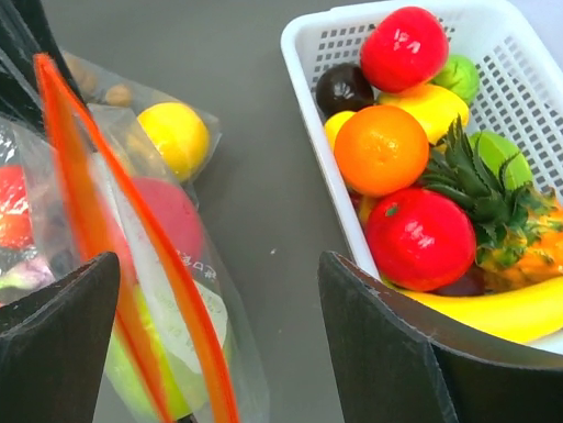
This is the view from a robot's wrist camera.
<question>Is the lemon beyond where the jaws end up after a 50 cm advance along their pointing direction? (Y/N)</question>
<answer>N</answer>
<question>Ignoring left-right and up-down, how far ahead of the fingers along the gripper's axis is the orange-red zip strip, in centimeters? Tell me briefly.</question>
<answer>About 1.2 cm, forward only.</answer>
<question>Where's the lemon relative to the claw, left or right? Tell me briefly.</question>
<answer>Going by the photo, left.</answer>
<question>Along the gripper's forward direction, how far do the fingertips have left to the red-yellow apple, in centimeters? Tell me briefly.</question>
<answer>15.1 cm ahead.</answer>
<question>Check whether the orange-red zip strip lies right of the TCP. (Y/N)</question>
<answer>N</answer>
